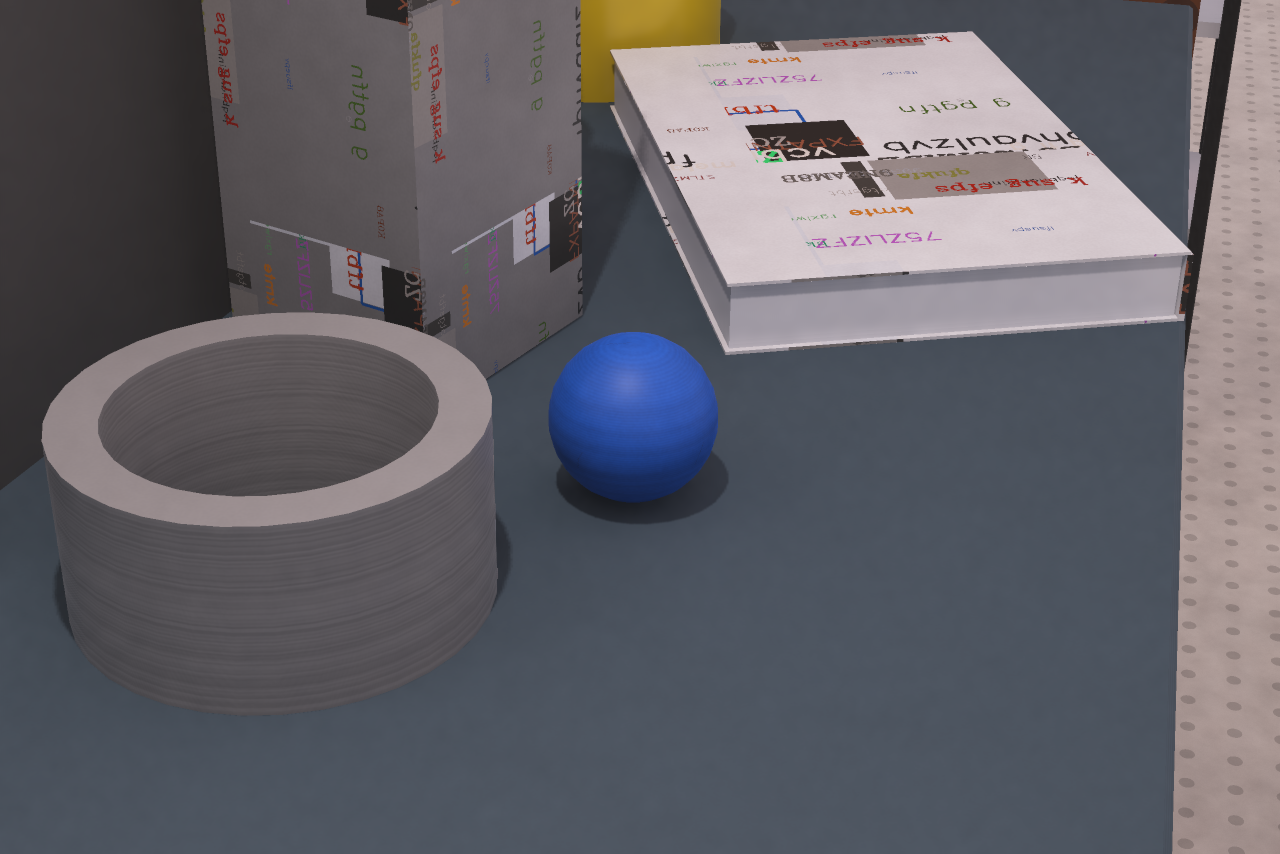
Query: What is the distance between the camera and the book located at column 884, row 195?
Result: 64.1 centimetres
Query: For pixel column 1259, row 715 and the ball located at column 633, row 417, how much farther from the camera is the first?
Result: 123.3 centimetres
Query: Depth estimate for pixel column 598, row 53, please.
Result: 76.7 centimetres
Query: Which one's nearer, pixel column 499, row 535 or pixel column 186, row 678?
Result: Pixel column 186, row 678
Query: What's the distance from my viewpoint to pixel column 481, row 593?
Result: 47.0 centimetres
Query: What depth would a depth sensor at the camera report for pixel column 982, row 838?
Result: 41.1 centimetres
